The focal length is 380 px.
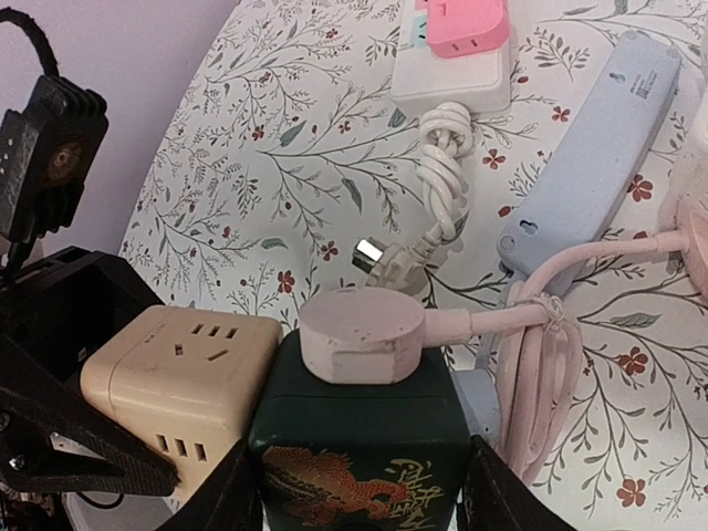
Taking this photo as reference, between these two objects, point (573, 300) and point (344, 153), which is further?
point (344, 153)

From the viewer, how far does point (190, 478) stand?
3.83 inches

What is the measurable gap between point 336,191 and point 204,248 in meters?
0.166

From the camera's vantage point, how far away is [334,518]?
87mm

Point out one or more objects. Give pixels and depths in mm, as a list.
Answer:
- round pale pink plug [360, 332]: 97 mm
- light blue power strip [593, 144]: 163 mm
- pink adapter [470, 24]: 193 mm
- white strip [454, 76]: 213 mm
- loose plug [443, 177]: 207 mm
- dark green cube socket [360, 441]: 80 mm

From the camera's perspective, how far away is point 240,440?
0.288 feet

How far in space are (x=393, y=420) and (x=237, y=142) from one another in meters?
0.358

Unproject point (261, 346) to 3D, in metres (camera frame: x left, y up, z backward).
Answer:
(0.030, -0.026, -0.116)

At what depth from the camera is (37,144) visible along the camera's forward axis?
0.080 m

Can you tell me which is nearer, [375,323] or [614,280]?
[375,323]

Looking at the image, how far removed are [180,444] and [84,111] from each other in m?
0.108

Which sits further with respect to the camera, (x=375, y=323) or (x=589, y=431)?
(x=589, y=431)

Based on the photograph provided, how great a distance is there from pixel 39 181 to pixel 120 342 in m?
0.059

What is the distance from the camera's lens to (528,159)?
21.0 centimetres

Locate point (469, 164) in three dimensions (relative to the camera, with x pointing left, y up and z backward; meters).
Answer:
(-0.073, 0.064, -0.231)

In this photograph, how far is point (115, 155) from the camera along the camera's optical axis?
479 millimetres

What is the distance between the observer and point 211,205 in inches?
14.66

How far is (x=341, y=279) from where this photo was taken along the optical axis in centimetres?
26.6
